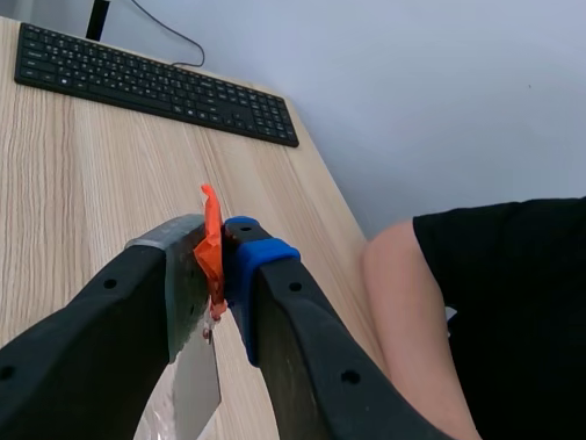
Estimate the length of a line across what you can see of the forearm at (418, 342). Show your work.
Actual size ≈ 7.4 cm
Opposite edges: (383, 352), (447, 334)
Apparent size = √((447 − 383)² + (352 − 334)²) = 66 px
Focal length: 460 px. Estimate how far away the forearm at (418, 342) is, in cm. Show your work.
Distance = focal length × actual size / apparent size = 460 × 7.4 / 66 = 51.6 cm
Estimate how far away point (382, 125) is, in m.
0.814
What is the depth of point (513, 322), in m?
0.514
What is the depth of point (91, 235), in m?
0.448
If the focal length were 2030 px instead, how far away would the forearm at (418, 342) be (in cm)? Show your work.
Distance = focal length × actual size / apparent size = 2030 × 7.4 / 66 = 227.6 cm
